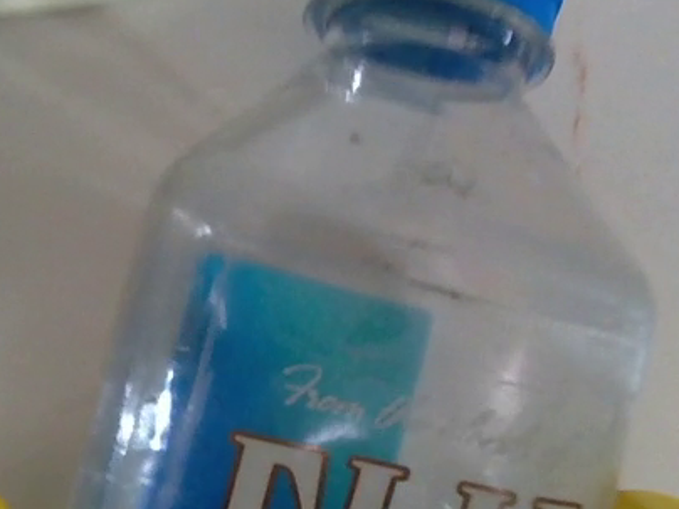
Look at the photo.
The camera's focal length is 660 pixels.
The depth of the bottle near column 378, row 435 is 7 centimeters.
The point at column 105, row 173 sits 11 centimeters from the camera.
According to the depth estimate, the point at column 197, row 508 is 7 centimeters from the camera.
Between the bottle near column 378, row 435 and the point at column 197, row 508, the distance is 2 centimeters.
